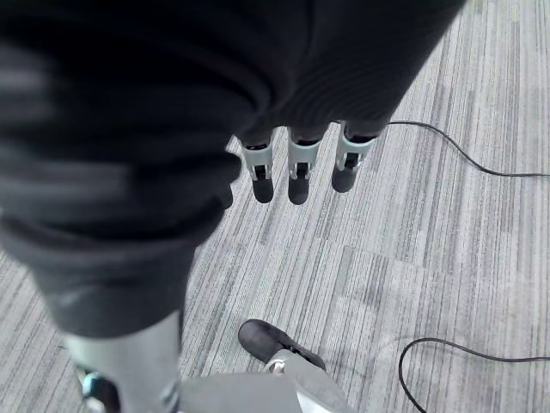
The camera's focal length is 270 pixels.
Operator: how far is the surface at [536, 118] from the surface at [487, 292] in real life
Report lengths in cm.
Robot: approx. 53.3 cm
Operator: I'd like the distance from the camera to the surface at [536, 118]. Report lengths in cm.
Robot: approx. 73.9 cm
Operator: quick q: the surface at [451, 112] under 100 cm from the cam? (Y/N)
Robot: Y
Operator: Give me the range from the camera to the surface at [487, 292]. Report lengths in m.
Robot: approx. 0.603 m
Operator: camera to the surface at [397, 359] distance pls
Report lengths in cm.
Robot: approx. 57.3 cm
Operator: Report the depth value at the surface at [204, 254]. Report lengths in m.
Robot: approx. 0.678 m
